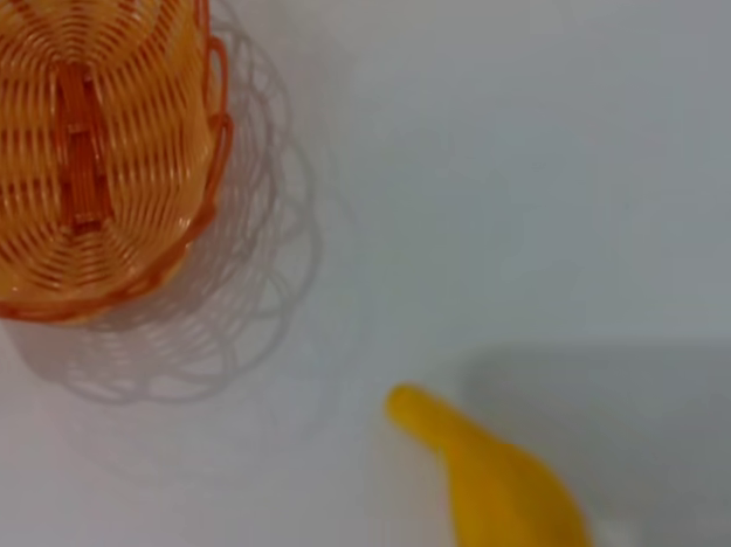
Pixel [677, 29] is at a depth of 28.4 cm.
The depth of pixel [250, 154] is 27.0 cm.
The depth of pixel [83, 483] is 21.8 cm.
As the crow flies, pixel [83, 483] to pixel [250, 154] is 12.8 cm.
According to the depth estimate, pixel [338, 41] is 29.4 cm from the camera.
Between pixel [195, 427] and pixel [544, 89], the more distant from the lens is pixel [544, 89].
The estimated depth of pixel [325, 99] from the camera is 28.0 cm.
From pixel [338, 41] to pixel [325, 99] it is 3.1 cm.
